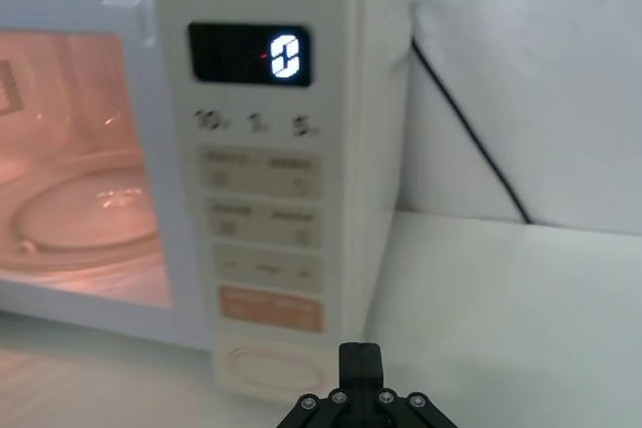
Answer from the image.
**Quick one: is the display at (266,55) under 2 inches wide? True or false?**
True.

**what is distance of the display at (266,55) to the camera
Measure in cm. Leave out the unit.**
17.5

